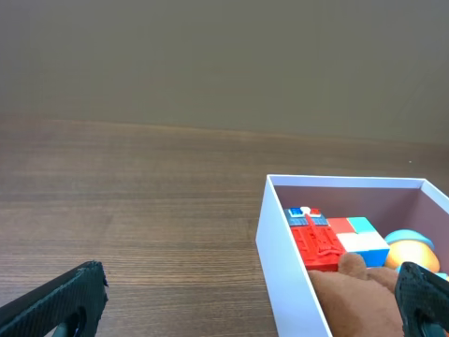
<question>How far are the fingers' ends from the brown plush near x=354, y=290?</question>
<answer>Looks like 14.6 cm.</answer>
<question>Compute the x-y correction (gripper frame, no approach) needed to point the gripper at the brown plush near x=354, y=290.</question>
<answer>Move 7.3 cm right and 9.7 cm down.</answer>
